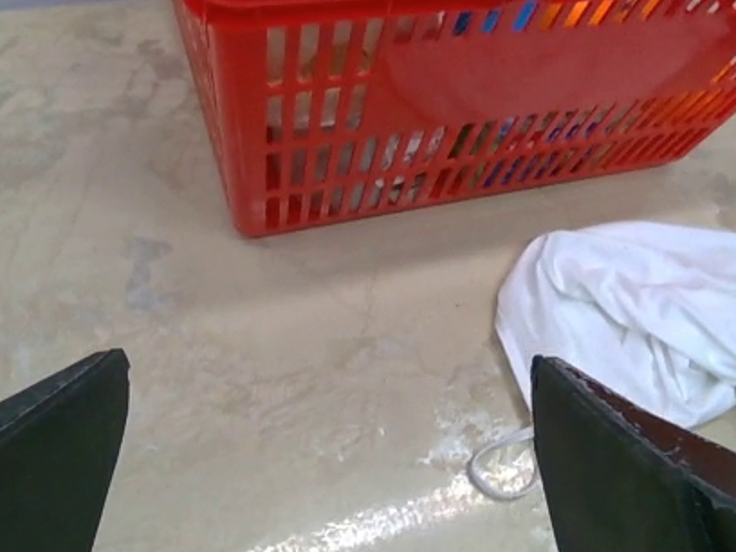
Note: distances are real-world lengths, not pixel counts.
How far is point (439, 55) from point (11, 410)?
0.289 metres

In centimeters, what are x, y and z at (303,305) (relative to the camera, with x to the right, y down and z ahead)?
(-4.2, 1.9, 46.5)

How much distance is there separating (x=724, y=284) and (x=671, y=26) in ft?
0.674

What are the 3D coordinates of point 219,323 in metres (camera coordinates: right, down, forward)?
(-0.095, 0.030, 0.448)

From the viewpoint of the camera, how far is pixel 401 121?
15.58 inches

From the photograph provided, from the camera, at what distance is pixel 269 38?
0.305 meters

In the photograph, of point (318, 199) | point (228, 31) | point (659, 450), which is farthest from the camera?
point (318, 199)

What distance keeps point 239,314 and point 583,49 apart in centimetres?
26.1

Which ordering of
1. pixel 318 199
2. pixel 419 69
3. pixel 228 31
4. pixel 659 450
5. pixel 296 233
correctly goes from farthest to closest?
pixel 296 233, pixel 318 199, pixel 419 69, pixel 228 31, pixel 659 450

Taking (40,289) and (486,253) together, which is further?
(486,253)

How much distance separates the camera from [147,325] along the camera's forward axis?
1.438ft

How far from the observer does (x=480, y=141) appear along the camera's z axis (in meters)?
0.453

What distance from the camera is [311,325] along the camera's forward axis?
458mm

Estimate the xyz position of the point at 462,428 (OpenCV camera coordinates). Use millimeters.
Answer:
(59, 95, 441)

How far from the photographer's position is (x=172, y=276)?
1.502 ft

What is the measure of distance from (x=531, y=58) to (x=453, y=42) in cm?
5.6

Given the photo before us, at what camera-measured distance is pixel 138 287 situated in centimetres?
45.0

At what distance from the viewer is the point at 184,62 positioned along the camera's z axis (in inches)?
21.77

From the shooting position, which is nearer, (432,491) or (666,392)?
(432,491)

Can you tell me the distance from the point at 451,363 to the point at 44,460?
370 millimetres

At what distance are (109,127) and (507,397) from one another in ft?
1.117

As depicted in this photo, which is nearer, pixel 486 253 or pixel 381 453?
pixel 381 453

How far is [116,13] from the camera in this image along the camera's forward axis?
56.7 centimetres
